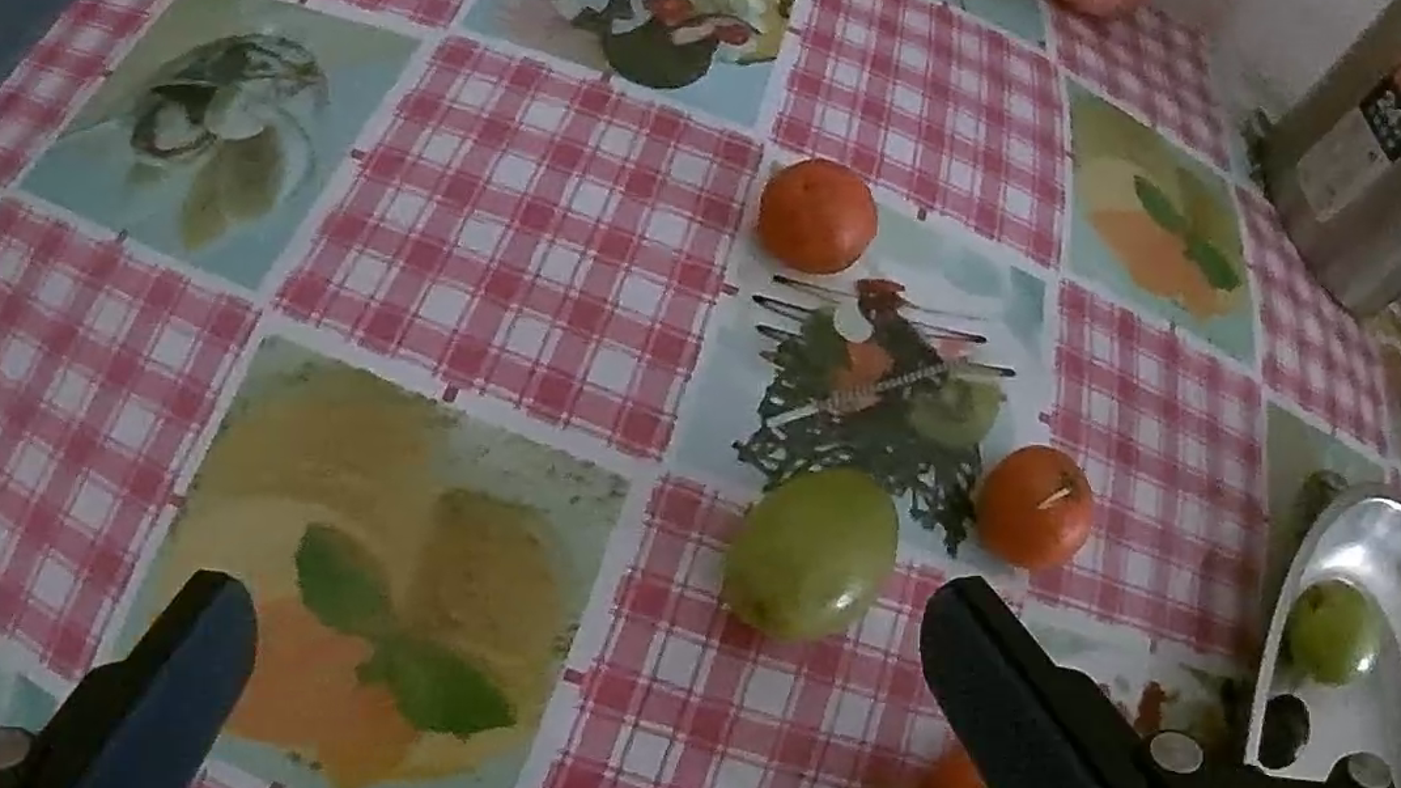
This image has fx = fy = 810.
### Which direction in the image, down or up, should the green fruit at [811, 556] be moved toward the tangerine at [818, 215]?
up

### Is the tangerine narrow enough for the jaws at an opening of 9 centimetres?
Yes

